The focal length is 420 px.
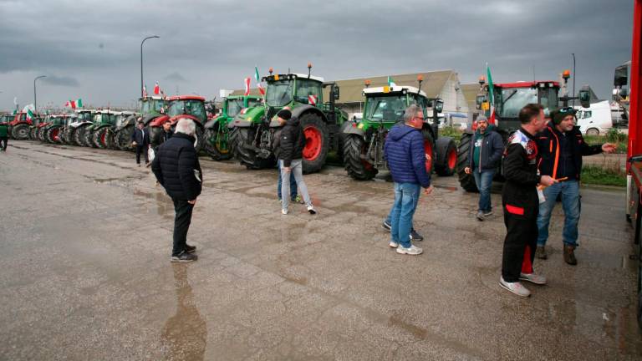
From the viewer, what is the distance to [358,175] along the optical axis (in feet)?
32.1

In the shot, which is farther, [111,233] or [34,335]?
[111,233]

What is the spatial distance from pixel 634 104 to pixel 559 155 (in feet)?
5.48

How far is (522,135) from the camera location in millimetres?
3607

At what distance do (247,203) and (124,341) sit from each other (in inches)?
180

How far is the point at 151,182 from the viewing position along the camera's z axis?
10047 mm

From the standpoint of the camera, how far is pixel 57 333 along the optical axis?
3041 mm

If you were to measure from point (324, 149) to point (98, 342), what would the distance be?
29.1 feet

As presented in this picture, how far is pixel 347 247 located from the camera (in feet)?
16.1

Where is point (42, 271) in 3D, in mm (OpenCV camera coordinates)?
(-2848, 926, 4262)

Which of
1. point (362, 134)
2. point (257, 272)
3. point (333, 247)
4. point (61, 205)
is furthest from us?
point (362, 134)

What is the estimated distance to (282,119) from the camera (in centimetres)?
664

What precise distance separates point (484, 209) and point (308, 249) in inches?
117

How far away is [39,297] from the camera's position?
3643mm

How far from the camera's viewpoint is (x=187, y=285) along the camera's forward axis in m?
3.90

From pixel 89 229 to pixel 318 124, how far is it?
6.46 metres

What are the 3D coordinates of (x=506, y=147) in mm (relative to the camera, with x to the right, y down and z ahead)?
(1648, -293, 3697)

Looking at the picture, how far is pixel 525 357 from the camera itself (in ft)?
8.90

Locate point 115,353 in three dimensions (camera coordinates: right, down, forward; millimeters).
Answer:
(-1370, 1158, 2785)

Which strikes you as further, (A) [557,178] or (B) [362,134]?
(B) [362,134]

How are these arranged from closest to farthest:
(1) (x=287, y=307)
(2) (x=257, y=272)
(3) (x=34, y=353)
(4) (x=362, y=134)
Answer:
(3) (x=34, y=353), (1) (x=287, y=307), (2) (x=257, y=272), (4) (x=362, y=134)

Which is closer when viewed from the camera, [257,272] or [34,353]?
[34,353]

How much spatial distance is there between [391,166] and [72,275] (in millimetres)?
3503
